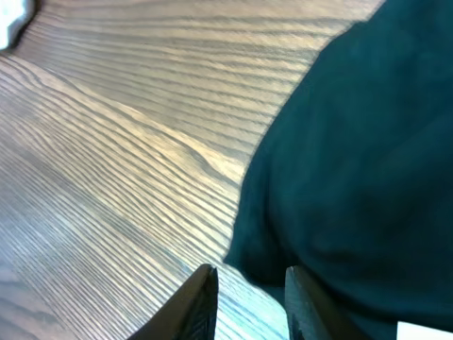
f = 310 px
### How far off is the dark fabric @ [398, 194] from the hand's fingertips? In inches, please. Roughly is fine. Don't use digits.
four inches

